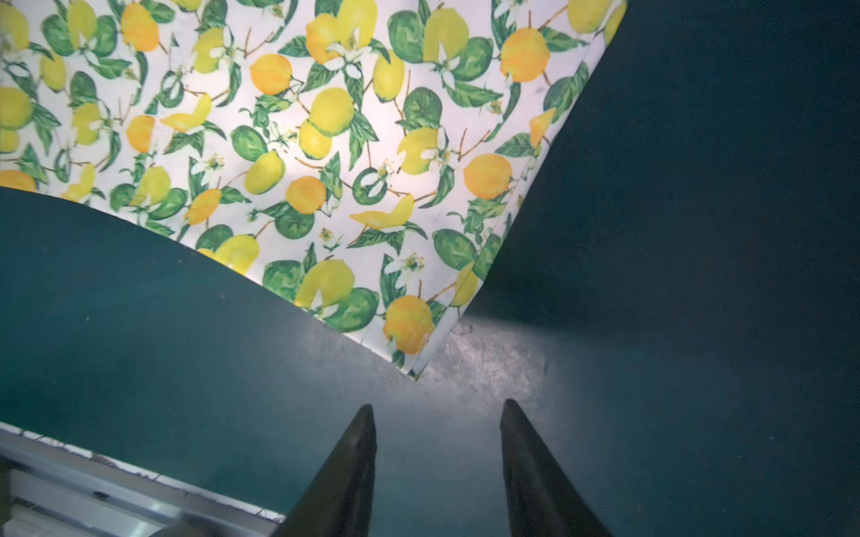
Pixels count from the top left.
What is the vertical displacement of the lemon cloth located at 324,140 from the gripper axis in the gripper frame?
1: 0.070 m up
2: 0.070 m down

1

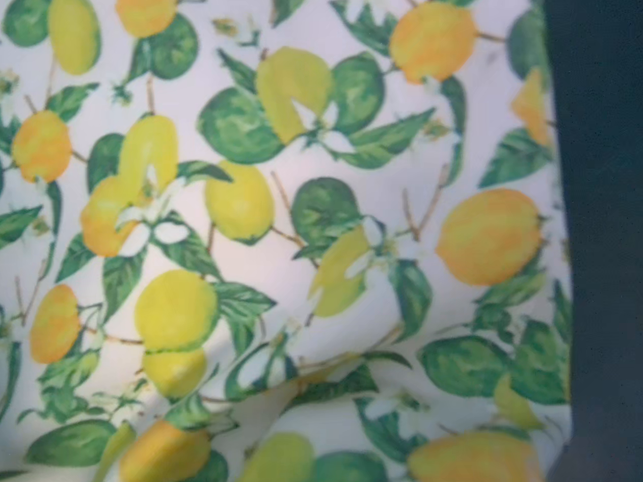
What is the vertical displacement of the lemon cloth located at 214,318 from the gripper axis in the gripper frame?

0.019 m up.

